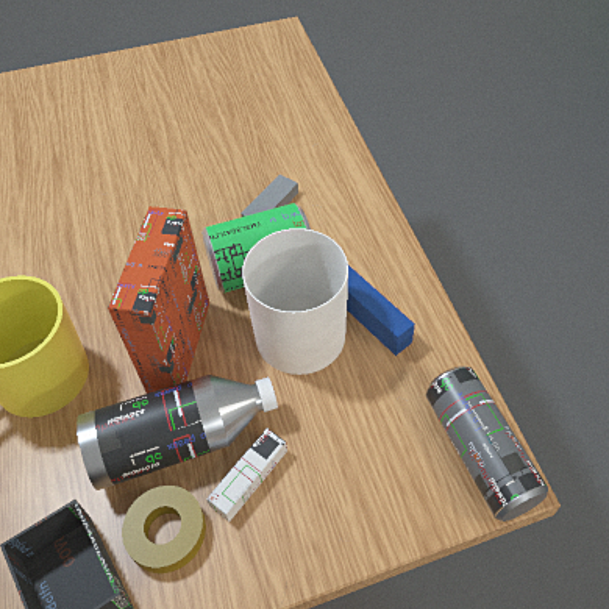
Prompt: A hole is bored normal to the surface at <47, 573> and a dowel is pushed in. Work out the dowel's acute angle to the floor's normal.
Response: 0°.

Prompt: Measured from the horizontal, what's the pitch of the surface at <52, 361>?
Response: 88°.

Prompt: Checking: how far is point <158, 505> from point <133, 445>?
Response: 59mm.

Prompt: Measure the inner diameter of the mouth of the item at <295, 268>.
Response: 96mm.

